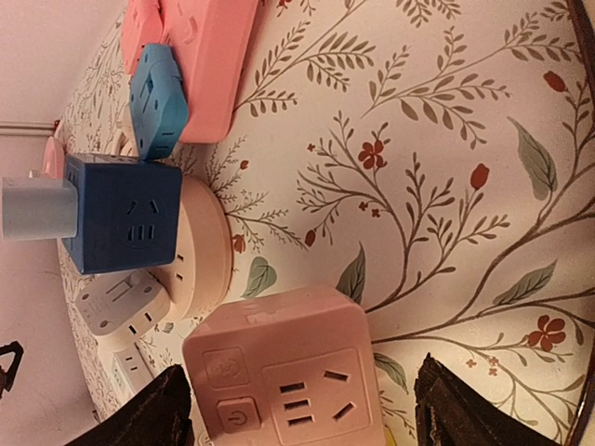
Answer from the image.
<question>How should the TCP move vertically in its camera image, up or down, to point straight at the pink adaptor near [280, 364]?</question>
<answer>up</answer>
<question>How far in front of the end effector tip, along its axis, is the blue cube near [128, 195]? Measure in mm.</question>
<answer>78</answer>
<question>Looking at this photo, what's the depth of the pink adaptor near [280, 364]? Measure in mm.</question>
<answer>87</answer>
<question>Across and up/down, how far is the blue cube near [128, 195] from where the TCP is pointing? Measure in mm.</question>
<answer>left by 89 and up by 36</answer>
<question>The pink adaptor near [280, 364] sideways from the fingers: how far? Measure in mm.</question>
<answer>left by 7</answer>
